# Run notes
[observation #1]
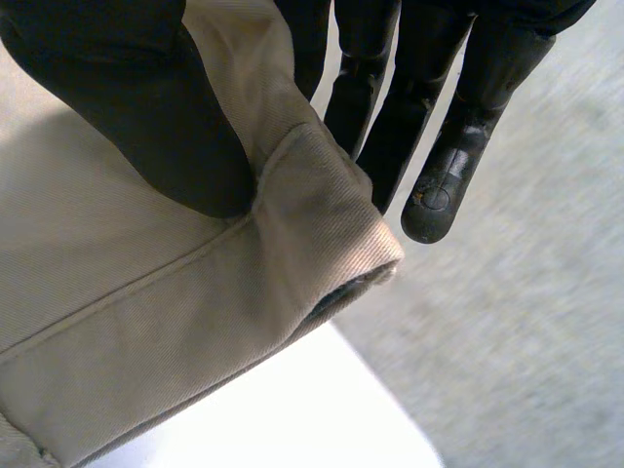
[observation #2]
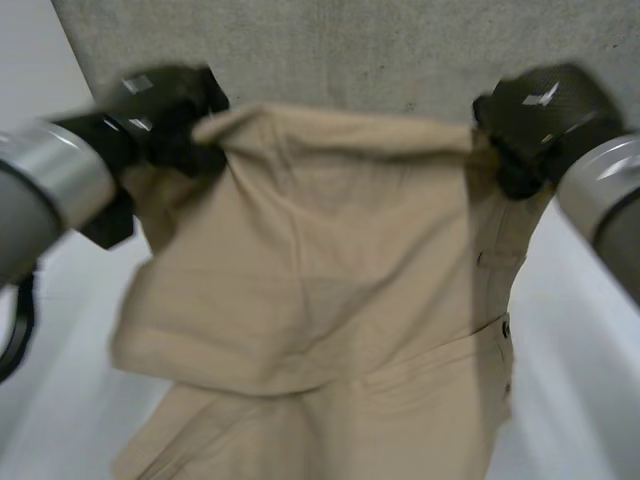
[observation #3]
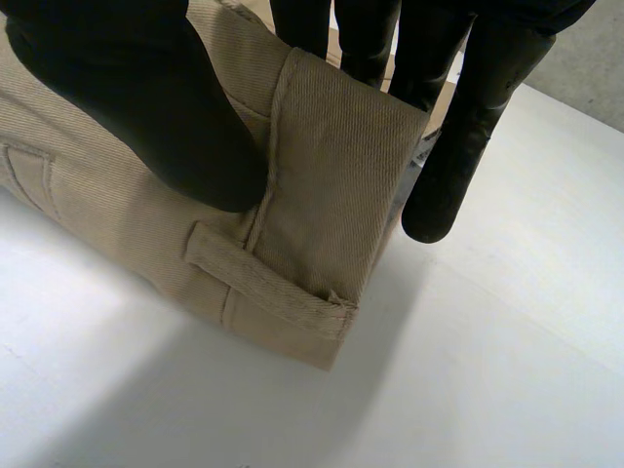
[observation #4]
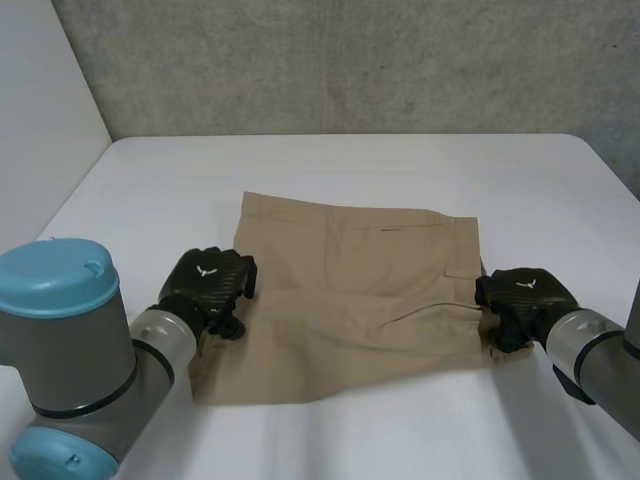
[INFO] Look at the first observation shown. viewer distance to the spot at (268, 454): 420 mm.
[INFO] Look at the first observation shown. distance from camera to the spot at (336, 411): 570 mm.
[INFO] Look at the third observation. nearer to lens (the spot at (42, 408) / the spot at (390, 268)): The spot at (42, 408).
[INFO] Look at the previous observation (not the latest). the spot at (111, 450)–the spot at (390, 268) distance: 135 mm.
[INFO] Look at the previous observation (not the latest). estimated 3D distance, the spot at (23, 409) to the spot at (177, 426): 43 mm.
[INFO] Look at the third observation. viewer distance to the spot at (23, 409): 108 mm.
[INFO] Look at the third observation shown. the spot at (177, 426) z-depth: 116 mm.
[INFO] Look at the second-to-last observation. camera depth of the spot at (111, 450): 107 mm.
